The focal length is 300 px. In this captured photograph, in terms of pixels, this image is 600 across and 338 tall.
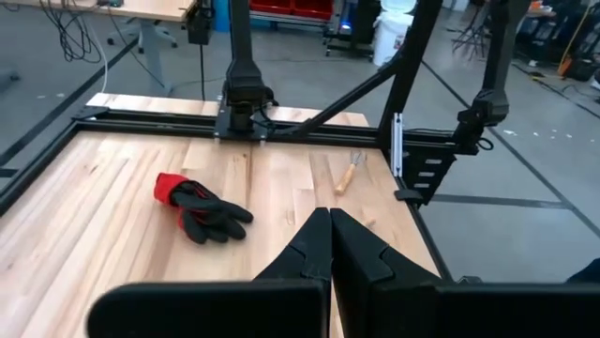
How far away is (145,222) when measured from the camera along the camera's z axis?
0.51 m

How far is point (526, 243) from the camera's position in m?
1.80

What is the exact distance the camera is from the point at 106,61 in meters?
2.88

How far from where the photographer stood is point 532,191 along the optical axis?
2235 mm

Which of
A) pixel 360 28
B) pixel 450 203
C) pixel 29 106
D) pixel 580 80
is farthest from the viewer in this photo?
pixel 580 80

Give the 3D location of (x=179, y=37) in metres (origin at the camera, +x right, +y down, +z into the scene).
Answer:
(-1.518, -1.662, 3.721)

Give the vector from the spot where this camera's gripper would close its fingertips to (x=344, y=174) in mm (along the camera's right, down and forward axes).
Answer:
(83, -14, 565)

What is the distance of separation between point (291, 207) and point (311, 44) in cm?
406.4

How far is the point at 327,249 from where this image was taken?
0.07m

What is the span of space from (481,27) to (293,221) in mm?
5793

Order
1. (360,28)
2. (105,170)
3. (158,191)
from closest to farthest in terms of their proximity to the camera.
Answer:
1. (158,191)
2. (105,170)
3. (360,28)

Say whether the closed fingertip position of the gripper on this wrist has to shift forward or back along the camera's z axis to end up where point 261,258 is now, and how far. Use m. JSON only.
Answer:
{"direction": "forward", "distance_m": 0.384}

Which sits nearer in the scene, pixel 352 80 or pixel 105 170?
pixel 105 170

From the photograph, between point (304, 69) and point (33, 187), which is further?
point (304, 69)

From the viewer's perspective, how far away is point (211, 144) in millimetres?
715

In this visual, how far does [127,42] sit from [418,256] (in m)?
3.76

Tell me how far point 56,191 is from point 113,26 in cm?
378.6

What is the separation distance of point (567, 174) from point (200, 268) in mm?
3105

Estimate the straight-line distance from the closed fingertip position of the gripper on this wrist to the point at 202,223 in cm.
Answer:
42.5

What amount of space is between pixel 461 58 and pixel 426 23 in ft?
16.03

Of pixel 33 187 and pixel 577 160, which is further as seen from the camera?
pixel 577 160

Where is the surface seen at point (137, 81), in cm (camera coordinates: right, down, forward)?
(-148.9, -81.6, 271.5)

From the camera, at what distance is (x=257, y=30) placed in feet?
14.50

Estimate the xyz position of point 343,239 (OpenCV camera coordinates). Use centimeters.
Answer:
(1.1, 1.8, 7.9)

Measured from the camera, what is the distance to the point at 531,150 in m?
2.72

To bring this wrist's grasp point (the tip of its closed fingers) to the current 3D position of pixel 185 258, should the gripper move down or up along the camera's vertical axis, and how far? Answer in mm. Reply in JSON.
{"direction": "down", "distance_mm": 117}

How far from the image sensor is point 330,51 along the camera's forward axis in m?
4.09
